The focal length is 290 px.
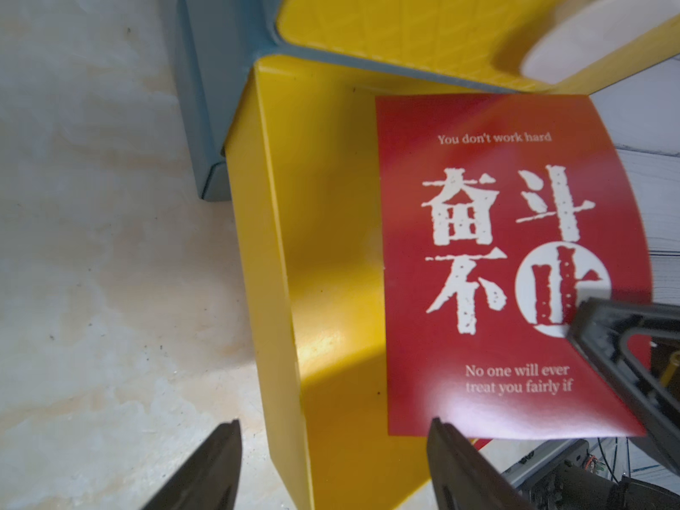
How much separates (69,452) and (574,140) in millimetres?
296

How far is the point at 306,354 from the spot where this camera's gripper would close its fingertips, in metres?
0.09

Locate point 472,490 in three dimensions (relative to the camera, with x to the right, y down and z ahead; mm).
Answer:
(30, 51, 65)

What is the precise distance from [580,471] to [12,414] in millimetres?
623

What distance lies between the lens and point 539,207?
0.402ft

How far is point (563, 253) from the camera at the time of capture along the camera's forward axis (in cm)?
11.4

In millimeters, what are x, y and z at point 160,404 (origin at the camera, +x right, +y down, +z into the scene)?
(-117, 91, 175)

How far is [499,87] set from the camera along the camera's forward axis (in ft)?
0.45

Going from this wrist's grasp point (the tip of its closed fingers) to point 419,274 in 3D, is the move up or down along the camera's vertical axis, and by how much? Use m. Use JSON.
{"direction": "up", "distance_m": 0.047}

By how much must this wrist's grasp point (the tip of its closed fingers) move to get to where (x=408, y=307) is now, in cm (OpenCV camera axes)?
(3.1, -3.5, 1.7)

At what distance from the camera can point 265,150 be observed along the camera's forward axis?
92mm

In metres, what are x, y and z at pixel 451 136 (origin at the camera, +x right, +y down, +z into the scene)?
(0.049, -0.049, 0.131)

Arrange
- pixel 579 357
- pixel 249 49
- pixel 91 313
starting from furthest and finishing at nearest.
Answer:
pixel 91 313 → pixel 579 357 → pixel 249 49

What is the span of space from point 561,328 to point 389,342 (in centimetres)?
6.2

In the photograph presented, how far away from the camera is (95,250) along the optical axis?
163 mm

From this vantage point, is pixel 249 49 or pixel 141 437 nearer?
pixel 249 49

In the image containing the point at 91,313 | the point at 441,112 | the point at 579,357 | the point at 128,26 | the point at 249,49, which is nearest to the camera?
the point at 249,49

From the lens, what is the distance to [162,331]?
179mm

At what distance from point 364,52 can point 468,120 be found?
68mm

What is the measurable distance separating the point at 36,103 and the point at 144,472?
0.699 feet

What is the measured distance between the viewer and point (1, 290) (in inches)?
5.53

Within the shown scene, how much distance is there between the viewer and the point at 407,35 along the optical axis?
83 mm

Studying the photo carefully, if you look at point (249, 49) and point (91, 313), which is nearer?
point (249, 49)

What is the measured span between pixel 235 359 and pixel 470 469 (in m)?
0.17

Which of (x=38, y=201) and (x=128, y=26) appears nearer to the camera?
(x=38, y=201)

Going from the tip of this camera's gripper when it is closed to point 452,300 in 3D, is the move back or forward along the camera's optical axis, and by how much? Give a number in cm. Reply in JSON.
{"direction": "forward", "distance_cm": 1.8}

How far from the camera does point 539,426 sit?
10.0 centimetres
